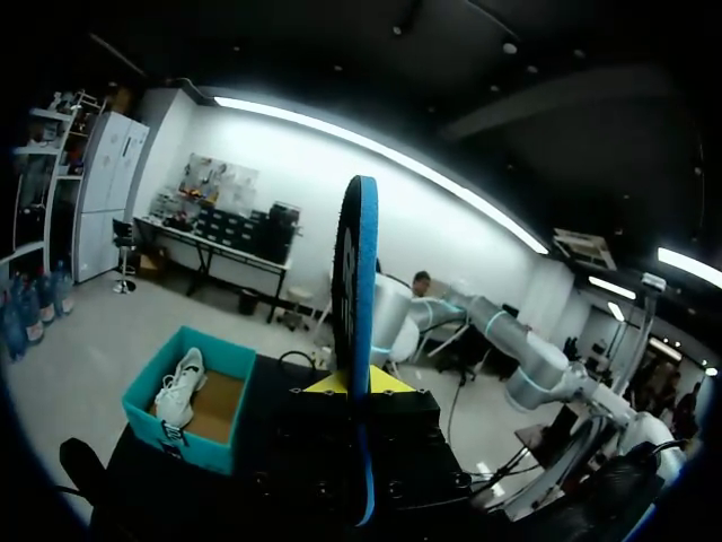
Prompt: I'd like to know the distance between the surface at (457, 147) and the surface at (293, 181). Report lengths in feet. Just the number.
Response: 7.6

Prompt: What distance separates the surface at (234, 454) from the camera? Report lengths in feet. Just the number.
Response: 1.3

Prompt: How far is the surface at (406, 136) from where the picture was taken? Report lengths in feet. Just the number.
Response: 8.7

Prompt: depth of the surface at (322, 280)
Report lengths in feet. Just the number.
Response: 10.5

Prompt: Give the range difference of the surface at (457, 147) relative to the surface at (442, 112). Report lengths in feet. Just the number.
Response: 1.6

